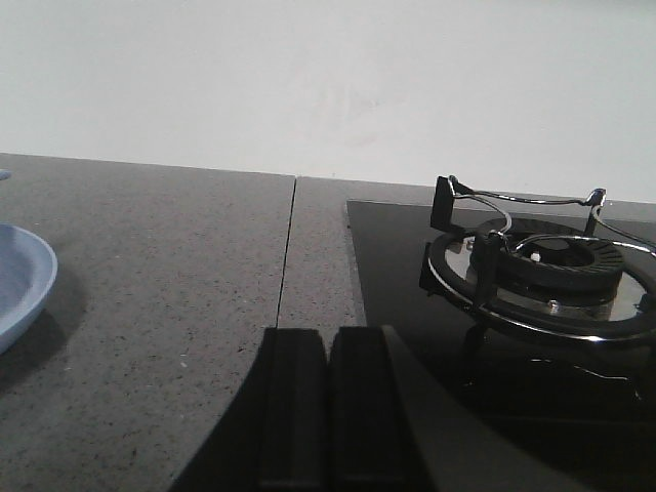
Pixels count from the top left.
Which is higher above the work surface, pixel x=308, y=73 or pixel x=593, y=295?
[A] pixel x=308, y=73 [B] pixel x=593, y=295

[A] pixel x=308, y=73

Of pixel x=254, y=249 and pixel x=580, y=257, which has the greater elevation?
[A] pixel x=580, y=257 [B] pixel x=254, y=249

[A] pixel x=580, y=257

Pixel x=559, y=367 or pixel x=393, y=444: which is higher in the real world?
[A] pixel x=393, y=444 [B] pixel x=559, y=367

[A] pixel x=393, y=444

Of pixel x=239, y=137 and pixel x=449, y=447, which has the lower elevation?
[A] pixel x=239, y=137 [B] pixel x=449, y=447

[A] pixel x=239, y=137

